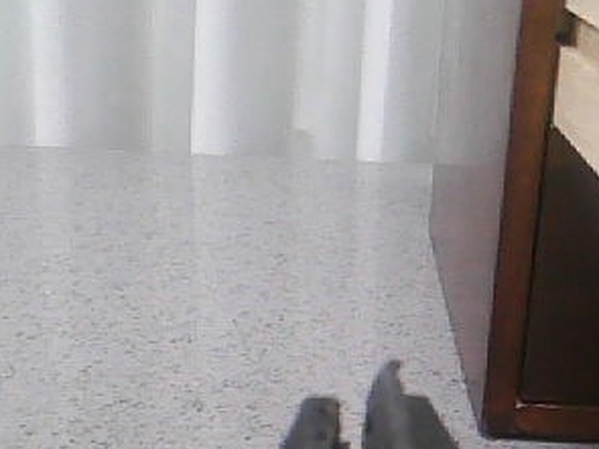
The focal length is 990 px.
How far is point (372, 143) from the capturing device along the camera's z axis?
773 mm

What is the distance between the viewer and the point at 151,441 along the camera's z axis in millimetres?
347

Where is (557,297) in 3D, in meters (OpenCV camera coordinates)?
(0.088, 0.025, 0.336)

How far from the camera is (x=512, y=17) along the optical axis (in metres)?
0.325

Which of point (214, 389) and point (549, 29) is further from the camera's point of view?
point (214, 389)

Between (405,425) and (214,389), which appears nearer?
(405,425)

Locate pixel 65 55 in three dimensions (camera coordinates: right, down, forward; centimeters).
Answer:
(-17.4, -12.6, 76.4)

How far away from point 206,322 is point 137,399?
79 mm

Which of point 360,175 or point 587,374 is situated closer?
point 587,374

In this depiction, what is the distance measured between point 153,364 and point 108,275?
0.378 ft

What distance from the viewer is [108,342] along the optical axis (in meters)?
0.429

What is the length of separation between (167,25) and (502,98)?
0.458m

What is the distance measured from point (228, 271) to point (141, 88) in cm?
29.2

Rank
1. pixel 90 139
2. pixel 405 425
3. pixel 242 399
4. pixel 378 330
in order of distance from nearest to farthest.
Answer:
1. pixel 405 425
2. pixel 242 399
3. pixel 378 330
4. pixel 90 139

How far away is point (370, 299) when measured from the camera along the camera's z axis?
483 mm

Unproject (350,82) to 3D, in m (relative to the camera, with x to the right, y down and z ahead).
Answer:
(0.039, -0.108, 0.760)

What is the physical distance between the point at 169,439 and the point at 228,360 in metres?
0.068

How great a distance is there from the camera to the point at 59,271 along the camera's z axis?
0.517 metres

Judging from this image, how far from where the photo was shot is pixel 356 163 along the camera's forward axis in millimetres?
772

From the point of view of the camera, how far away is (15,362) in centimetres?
40.8

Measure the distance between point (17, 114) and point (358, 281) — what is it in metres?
0.383

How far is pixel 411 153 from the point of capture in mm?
769

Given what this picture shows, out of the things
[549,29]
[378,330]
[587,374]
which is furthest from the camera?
[378,330]
